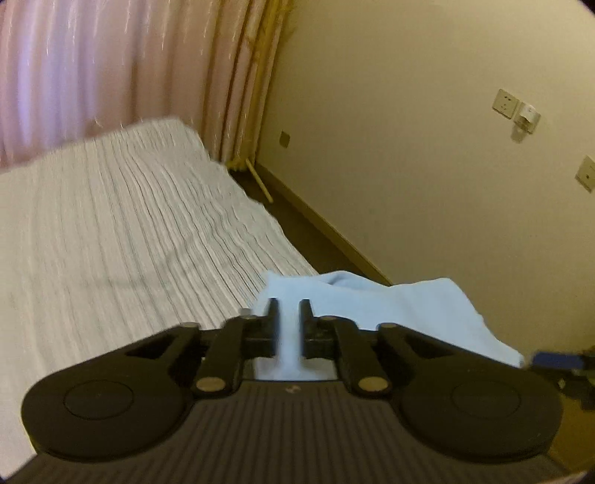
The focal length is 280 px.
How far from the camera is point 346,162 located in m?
1.496

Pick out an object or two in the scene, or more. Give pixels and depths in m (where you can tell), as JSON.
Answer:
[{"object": "bed", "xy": [111, 231], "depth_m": 0.417}, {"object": "light blue garment", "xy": [391, 309]}]

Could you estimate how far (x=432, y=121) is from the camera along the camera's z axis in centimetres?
104.3

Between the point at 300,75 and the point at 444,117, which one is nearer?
the point at 444,117

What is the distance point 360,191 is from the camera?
147.7 cm

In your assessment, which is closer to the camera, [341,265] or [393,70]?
[393,70]

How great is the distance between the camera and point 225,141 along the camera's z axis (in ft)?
6.071

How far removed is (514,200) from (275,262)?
1013mm

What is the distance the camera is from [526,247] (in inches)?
32.99

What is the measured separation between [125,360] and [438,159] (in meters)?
1.287

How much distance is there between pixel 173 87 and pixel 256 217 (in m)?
0.985

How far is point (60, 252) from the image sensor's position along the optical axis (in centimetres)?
35.6

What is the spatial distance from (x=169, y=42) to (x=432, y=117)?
120.7cm

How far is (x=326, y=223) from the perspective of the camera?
175.2 cm

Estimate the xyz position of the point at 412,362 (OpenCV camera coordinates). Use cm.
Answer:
(3.2, 3.4, 6.4)

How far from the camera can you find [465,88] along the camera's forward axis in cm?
86.3

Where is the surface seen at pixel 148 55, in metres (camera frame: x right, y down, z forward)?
(-0.618, -0.777, 0.884)

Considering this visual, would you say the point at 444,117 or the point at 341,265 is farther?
the point at 341,265
